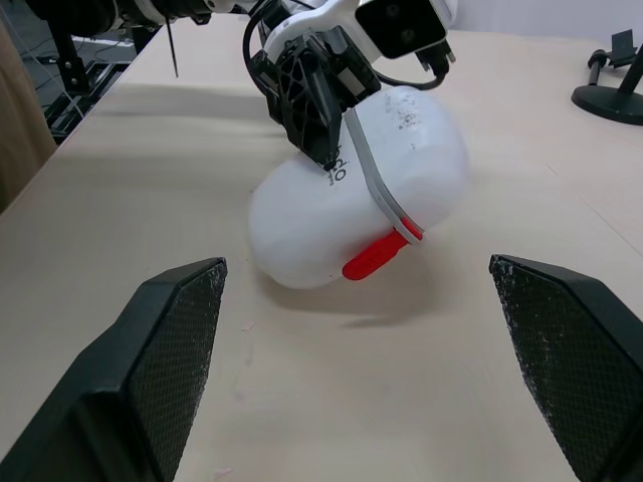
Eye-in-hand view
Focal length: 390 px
How much distance separates the camera from pixel [397, 341]?
18.2 cm
Compute the depth of pixel [520, 312] in camera coordinates.
8.8 cm
Estimate the distance that separates pixel [520, 312] and the white soap case at pixel [301, 236].
10.4 cm
For this photo, is the white soap case at pixel [301, 236] or pixel [553, 294] closer to the camera?
pixel [553, 294]
Note to self: check how much farther pixel [268, 197] is from the camera than pixel [573, 364].
12.1 cm
From where the camera stands, is pixel [577, 286] or pixel [382, 237] closer?
pixel [577, 286]
